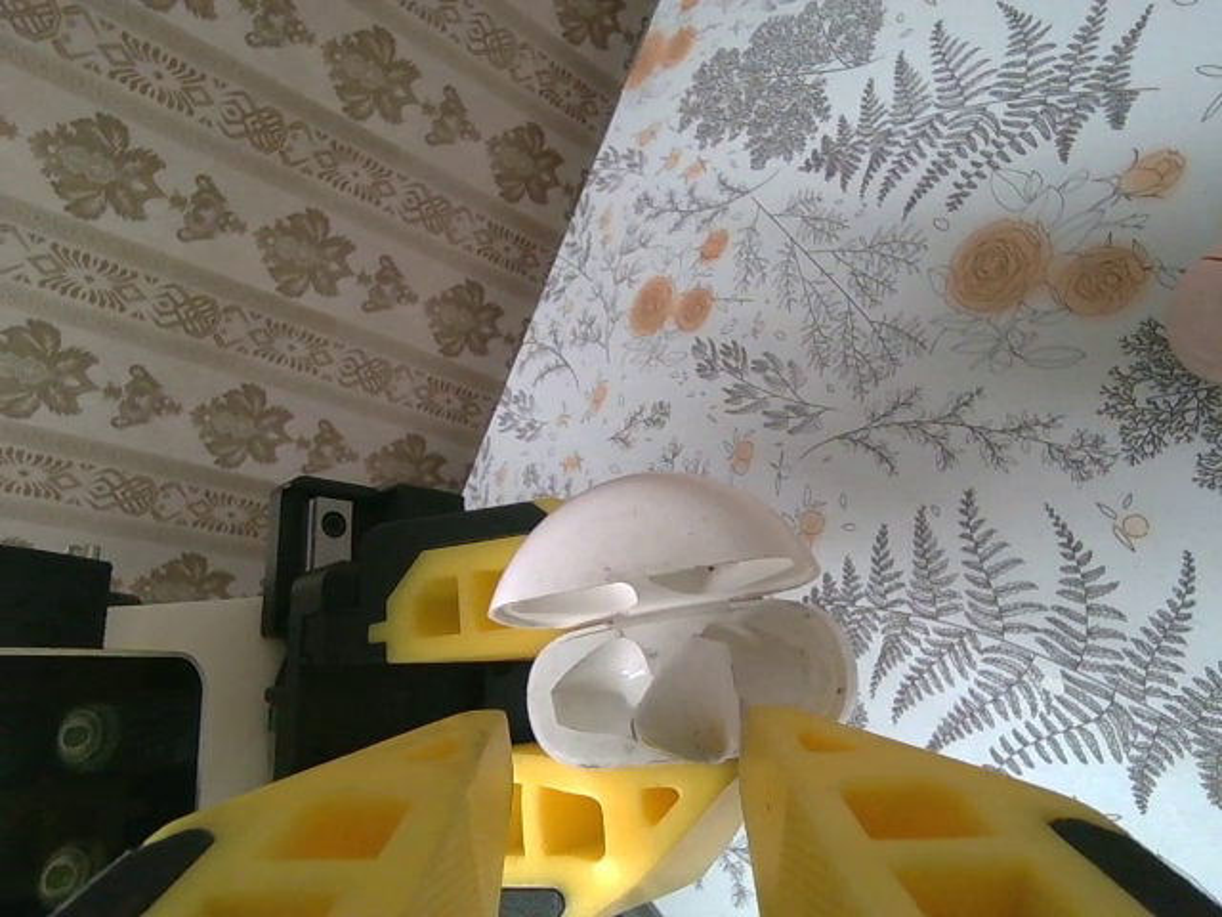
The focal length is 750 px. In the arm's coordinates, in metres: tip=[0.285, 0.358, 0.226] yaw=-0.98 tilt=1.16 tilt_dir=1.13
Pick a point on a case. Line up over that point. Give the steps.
Case: pixel (663, 568)
Where the gripper would land: (652, 744)
Gap right in the picture ~ 0.010 m
Gap up in the picture ~ 0.020 m
Picture right, in the arm's axes = (cos(yaw), sin(yaw)) = (cos(-0.98), sin(-0.98)) = (0.557, -0.830)
Picture up, in the arm's axes = (-sin(yaw), cos(yaw)) = (0.830, 0.557)
Move = gap right * picture right + gap up * picture up = 0.010 * (0.557, -0.830) + 0.020 * (0.830, 0.557) = (0.022, 0.003) m
Target = tip + move = (0.285, 0.358) + (0.022, 0.003) = (0.307, 0.361) m
Length of the move = sqrt(0.022**2 + 0.003**2) = 0.022 m
Already lined up (within 0.02 m)? 0.022 >= 0.02, so no
